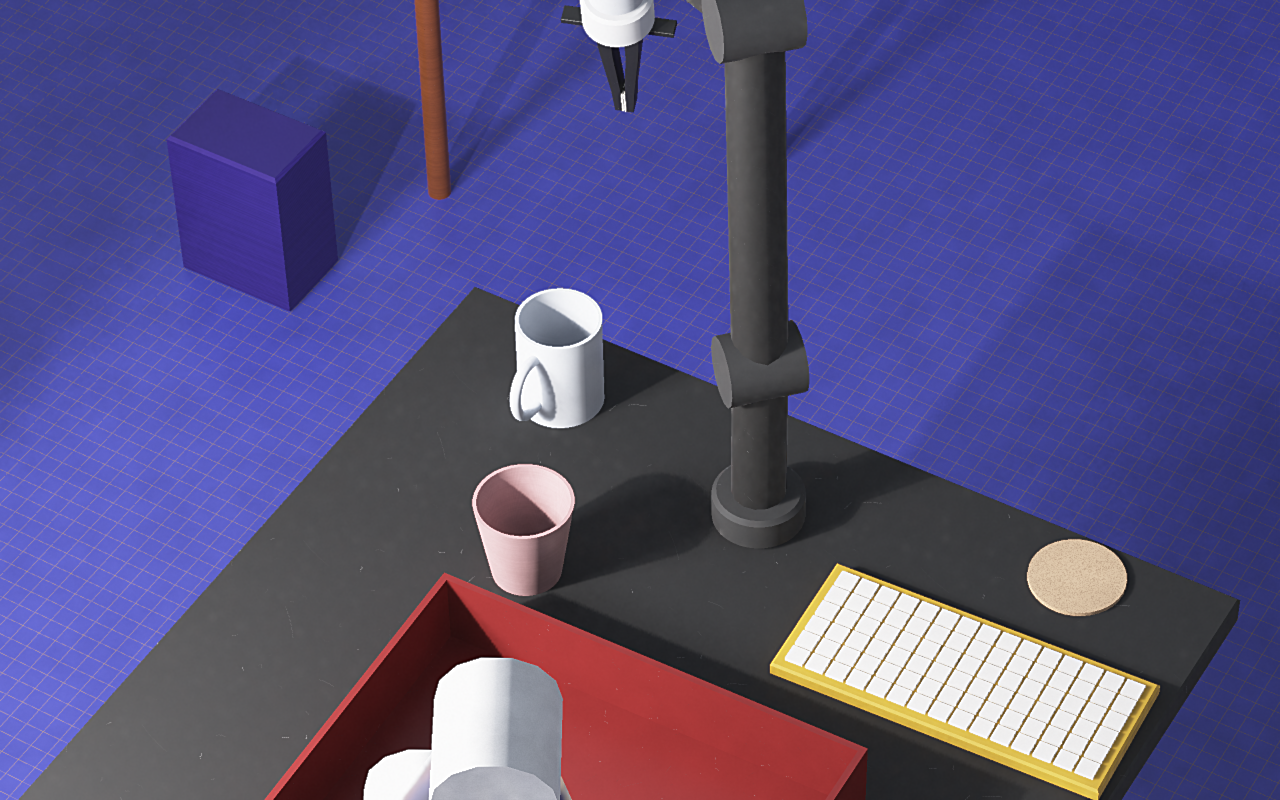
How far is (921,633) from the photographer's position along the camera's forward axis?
10.942ft

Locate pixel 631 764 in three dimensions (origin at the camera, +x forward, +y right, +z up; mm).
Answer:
(3258, -7, -302)

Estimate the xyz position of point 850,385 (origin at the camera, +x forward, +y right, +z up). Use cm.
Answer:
(450.2, 24.1, 1.7)

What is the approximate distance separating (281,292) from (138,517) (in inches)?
14.04

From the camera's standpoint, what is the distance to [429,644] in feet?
10.90

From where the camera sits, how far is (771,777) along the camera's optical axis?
3.25 metres

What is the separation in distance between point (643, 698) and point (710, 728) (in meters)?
0.06

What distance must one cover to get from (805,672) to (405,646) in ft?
1.11

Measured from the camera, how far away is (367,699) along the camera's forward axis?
3246 mm

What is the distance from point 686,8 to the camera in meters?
4.97

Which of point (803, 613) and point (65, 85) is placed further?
point (65, 85)

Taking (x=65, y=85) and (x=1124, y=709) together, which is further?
(x=65, y=85)

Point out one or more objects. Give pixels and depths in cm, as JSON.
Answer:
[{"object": "mug", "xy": [558, 359], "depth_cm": 347.3}, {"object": "cup", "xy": [524, 526], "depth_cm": 342.0}]

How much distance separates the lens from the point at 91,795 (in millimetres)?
3247

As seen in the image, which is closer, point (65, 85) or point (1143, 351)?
point (1143, 351)

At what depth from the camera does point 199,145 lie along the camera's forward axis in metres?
4.49

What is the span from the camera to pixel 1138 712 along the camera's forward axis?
327.5cm

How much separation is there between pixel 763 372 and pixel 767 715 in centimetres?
29.3
